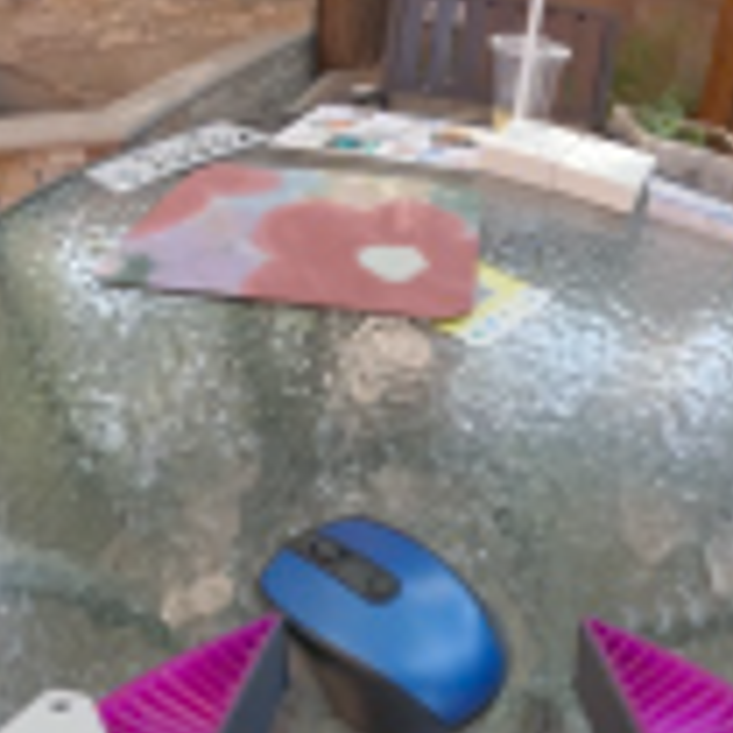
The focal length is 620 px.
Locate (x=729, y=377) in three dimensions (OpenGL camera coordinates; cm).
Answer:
(21.9, -0.4, -32.9)

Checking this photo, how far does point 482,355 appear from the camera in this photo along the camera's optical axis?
33.3 cm

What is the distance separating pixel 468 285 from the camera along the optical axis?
0.389m

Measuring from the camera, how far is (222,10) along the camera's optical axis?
294.4 centimetres

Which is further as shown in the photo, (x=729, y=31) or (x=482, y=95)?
(x=729, y=31)

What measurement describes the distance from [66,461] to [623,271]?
38.0 centimetres

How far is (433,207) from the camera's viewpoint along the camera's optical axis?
47.8 cm

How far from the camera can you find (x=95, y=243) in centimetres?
42.9

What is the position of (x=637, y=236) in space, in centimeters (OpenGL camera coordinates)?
(22.1, 11.1, -46.8)

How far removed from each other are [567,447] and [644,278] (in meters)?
0.198

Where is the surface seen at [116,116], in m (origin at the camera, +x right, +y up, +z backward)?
(-0.782, 0.769, -1.674)

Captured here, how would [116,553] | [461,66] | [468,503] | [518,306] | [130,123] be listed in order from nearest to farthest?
[116,553], [468,503], [518,306], [461,66], [130,123]

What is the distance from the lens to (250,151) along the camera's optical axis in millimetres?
573

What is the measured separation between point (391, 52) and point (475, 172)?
2.675ft

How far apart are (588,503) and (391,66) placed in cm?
118.4

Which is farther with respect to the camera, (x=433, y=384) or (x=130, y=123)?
(x=130, y=123)

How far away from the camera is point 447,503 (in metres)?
0.255

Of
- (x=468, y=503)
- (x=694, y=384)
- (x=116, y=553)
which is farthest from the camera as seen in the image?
(x=694, y=384)

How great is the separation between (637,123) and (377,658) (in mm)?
1934

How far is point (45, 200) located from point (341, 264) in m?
0.310

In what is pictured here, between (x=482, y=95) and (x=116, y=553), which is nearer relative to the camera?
(x=116, y=553)

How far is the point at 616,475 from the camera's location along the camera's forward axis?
26.8 centimetres

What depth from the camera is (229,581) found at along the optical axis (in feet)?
0.725
